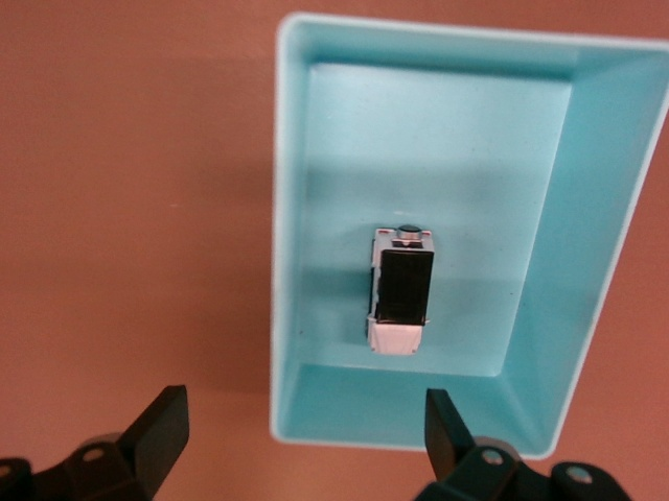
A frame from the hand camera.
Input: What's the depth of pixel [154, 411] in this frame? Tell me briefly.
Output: Roughly 12.8 cm.
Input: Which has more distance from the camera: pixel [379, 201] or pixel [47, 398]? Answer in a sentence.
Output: Pixel [47, 398] is the more distant one.
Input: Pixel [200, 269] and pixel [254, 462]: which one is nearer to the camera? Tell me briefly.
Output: Pixel [200, 269], it seems.
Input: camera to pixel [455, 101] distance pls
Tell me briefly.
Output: Roughly 33.8 cm from the viewpoint.
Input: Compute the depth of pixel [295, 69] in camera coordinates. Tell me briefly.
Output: 27.7 cm, roughly.
